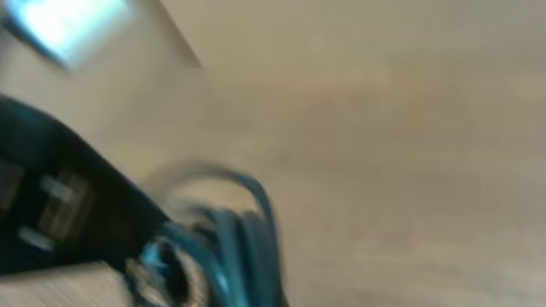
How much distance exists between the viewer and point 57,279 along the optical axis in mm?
698

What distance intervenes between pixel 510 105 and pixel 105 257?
17.23 inches

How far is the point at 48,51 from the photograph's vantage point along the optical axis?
0.208m

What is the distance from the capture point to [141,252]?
23.5 centimetres

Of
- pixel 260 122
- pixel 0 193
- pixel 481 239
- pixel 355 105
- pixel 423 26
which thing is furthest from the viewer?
pixel 260 122

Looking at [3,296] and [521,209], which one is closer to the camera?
[521,209]

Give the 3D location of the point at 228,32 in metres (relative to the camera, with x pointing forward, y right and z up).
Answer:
(0.868, -0.071, 0.197)

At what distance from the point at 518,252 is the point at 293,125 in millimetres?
361

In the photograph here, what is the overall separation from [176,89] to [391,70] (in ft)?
1.510

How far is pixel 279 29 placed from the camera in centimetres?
78.2

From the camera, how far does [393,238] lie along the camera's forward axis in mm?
463

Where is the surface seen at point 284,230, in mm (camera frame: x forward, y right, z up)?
(544, 12, -82)

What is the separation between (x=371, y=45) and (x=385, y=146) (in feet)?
0.584

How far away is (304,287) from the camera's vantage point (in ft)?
1.547

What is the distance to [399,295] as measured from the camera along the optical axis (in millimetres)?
414

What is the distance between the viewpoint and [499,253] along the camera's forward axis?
0.397 metres

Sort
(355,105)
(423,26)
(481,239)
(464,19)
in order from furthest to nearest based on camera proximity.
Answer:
(355,105) > (423,26) > (464,19) > (481,239)

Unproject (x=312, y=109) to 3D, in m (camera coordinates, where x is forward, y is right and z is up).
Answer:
(0.691, 0.054, 0.057)

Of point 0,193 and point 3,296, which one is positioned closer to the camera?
point 0,193

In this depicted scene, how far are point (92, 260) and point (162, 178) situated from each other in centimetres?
54.3

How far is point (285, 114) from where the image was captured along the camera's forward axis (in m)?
0.719

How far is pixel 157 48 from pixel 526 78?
70.6cm
